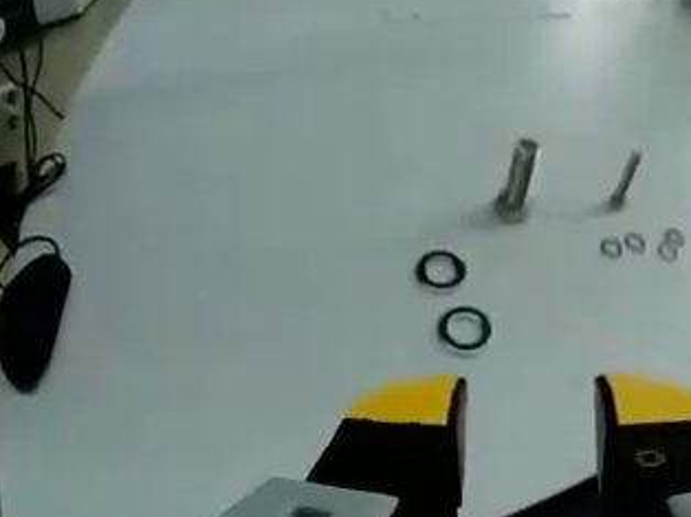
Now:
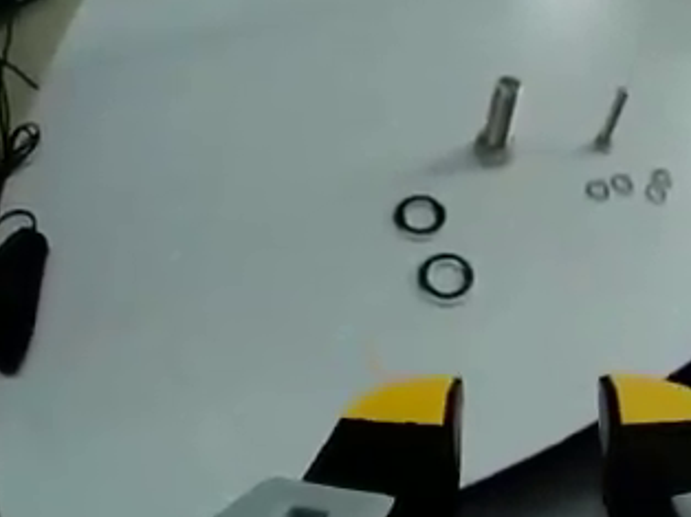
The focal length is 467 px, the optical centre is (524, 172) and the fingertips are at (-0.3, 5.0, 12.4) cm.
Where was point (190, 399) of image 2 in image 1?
[205, 430]
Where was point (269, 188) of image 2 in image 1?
[292, 237]
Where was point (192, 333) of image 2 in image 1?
[210, 369]
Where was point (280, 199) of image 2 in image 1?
[303, 248]
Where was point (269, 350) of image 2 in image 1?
[289, 391]
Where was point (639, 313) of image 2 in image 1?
[650, 366]
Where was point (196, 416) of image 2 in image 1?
[211, 447]
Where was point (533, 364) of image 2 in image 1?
[545, 413]
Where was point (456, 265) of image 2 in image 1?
[474, 318]
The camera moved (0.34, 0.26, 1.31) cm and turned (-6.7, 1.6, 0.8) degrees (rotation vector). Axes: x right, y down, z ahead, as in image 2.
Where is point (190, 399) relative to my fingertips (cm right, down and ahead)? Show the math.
Match in image 1: (205, 430)
Lens distortion: too large to triangulate
Depth by eye ~ 19.2 cm
Right of the camera ~ -19.1 cm
Down from the camera ~ 13.0 cm
From the fingertips = (right, down, depth) - fingertips = (-19.1, 13.0, 19.2) - (-0.3, 5.0, 12.4) = (-18.8, 8.0, 6.8) cm
If I closed now, would that point be between the fingertips? no
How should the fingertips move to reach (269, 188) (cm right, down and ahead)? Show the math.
Match in image 1: (292, 237)
Lens distortion: too large to triangulate
Depth by eye ~ 30.1 cm
Right of the camera ~ -18.4 cm
Down from the camera ~ 1.1 cm
From the fingertips = (right, down, depth) - fingertips = (-18.4, 1.1, 30.1) - (-0.3, 5.0, 12.4) = (-18.1, -3.9, 17.7) cm
If I closed now, would that point be between the fingertips? no
